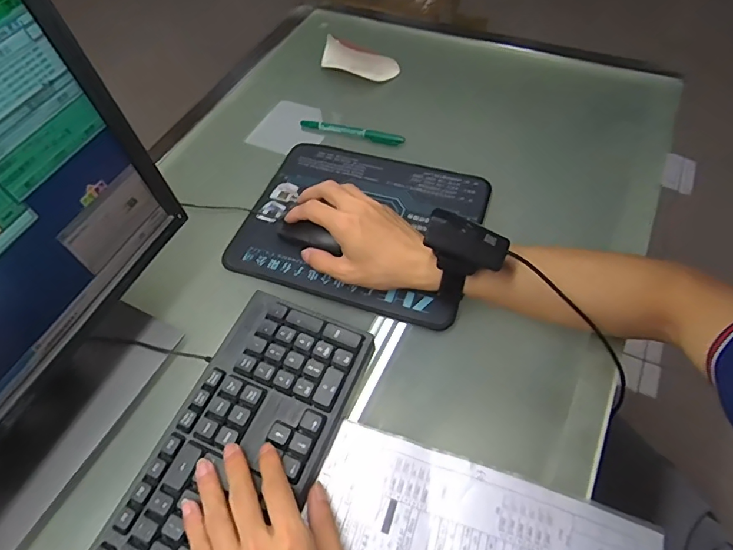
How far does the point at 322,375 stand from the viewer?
0.410m

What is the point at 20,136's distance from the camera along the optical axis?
300 mm

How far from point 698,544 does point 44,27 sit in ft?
2.548

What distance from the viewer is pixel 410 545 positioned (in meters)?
0.351

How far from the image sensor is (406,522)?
1.181 ft

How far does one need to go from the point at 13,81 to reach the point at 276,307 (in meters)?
0.254

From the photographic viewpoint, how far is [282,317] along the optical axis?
1.445 ft

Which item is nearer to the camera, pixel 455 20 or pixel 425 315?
pixel 425 315

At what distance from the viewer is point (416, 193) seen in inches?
21.56

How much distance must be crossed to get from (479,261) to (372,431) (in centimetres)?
17.0

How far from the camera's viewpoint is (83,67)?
321mm

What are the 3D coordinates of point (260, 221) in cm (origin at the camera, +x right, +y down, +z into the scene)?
(-12.1, -6.2, 53.9)

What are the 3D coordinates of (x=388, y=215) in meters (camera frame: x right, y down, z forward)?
(0.021, -0.058, 0.459)

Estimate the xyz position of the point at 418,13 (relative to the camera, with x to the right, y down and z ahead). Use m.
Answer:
(0.148, -0.738, 1.332)

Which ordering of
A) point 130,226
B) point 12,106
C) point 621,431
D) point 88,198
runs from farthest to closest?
point 621,431, point 130,226, point 88,198, point 12,106

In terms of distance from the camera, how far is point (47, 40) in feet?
0.980

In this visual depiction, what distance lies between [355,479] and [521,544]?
0.131m

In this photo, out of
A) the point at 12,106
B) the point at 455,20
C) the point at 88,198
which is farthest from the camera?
the point at 455,20

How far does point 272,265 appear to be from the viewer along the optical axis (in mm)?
502

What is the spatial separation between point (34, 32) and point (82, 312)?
0.655ft

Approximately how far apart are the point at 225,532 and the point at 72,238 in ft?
0.781

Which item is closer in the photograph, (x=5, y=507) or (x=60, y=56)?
(x=60, y=56)

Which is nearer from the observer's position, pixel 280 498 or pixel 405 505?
pixel 280 498
